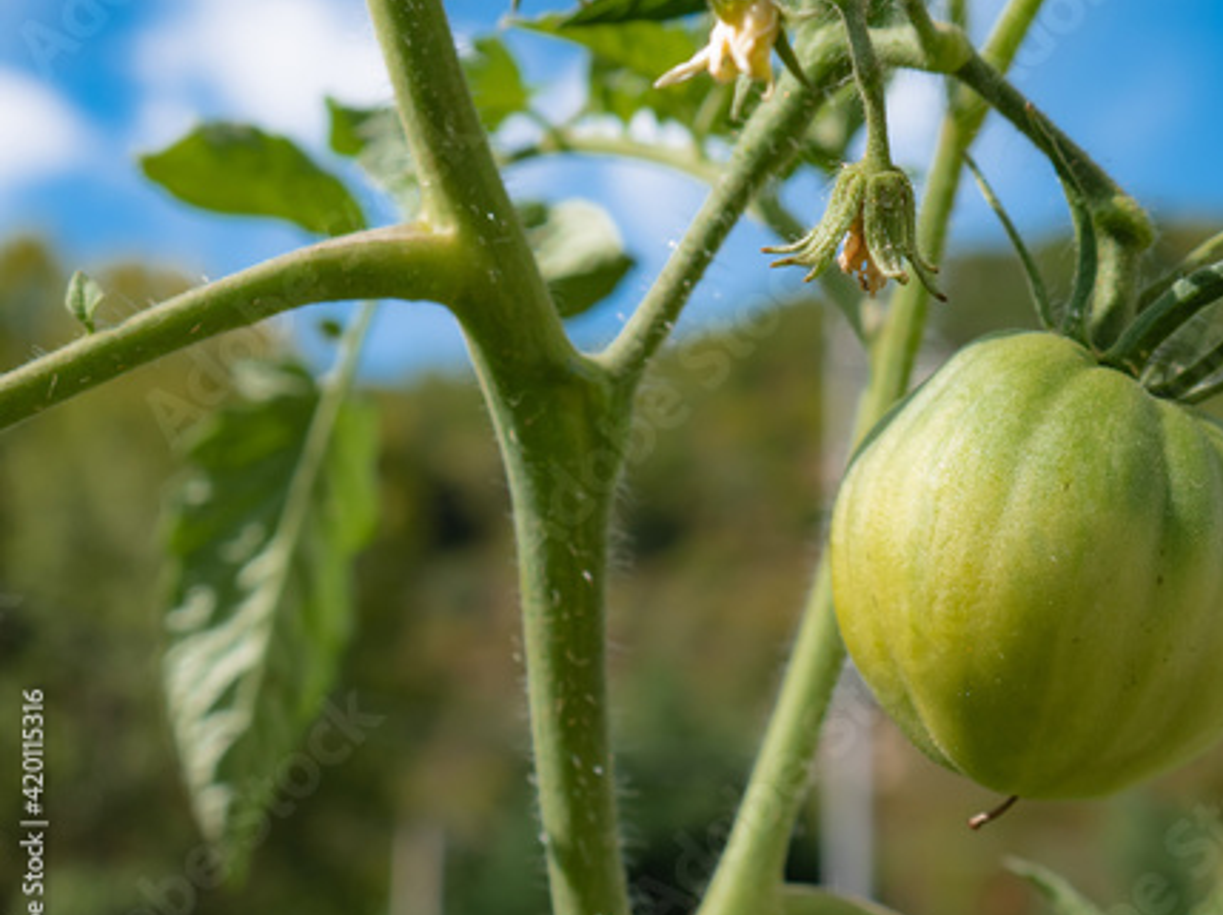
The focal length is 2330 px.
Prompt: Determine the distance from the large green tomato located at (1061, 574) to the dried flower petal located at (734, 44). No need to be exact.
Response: 82 millimeters.

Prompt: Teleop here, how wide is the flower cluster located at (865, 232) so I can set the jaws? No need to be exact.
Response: 20 millimeters.

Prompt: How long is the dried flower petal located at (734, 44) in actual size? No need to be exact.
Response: 19 millimeters.

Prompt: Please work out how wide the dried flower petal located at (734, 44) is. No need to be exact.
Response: 13 millimeters.

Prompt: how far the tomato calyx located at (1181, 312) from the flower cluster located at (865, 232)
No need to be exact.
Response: 55 millimeters.

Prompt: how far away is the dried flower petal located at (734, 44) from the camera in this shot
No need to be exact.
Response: 299 millimeters.

